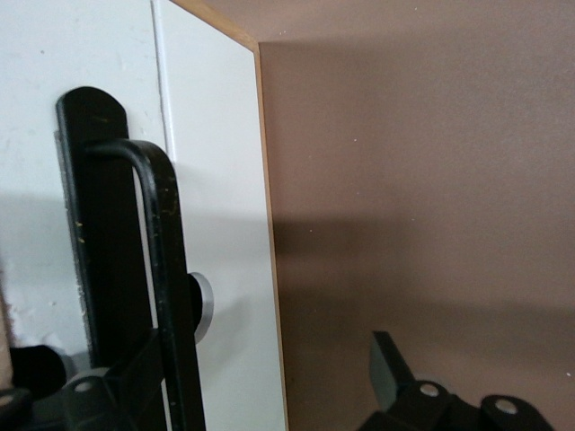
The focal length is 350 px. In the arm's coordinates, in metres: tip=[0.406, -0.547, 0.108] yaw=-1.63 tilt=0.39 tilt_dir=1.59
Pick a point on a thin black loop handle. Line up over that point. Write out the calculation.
Thin black loop handle: pixel (163, 243)
Spot straight below the gripper: (334, 280)
Gap right in the picture ≈ -0.018 m
Gap up in the picture ≈ 0.058 m
Picture right, in the arm's axes = (cos(yaw), sin(yaw)) = (cos(-1.63), sin(-1.63)) = (-0.059, -0.998)
Picture up, in the arm's axes = (-sin(yaw), cos(yaw)) = (0.998, -0.059)
Move = gap right * picture right + gap up * picture up = -0.018 * (-0.059, -0.998) + 0.058 * (0.998, -0.059) = (0.059, 0.015) m
Goal = tip + move = (0.406, -0.547) + (0.059, 0.015) = (0.465, -0.532) m
Length of the move = sqrt(0.059^2 + 0.015^2) = 0.061 m
Lined up already (within 0.02 m)? 0.061 >= 0.02, so no
